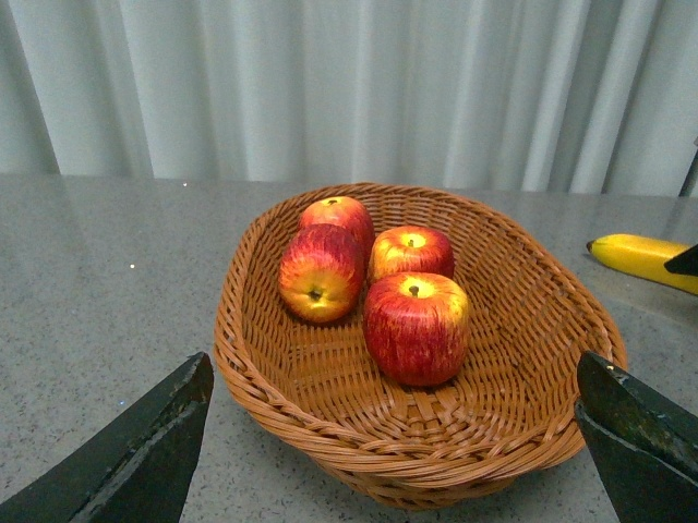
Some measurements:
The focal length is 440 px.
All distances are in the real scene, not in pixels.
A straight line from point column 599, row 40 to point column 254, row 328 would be 61.3 centimetres long.
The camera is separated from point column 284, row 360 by 29.5 centimetres.
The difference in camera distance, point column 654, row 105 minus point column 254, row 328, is 33.4 centimetres.
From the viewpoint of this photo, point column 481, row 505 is 22.5 centimetres away.
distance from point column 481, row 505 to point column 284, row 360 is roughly 14.6 centimetres
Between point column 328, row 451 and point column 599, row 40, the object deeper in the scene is point column 599, row 40.
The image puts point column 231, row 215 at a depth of 55.7 centimetres.
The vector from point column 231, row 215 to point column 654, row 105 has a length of 61.0 centimetres.
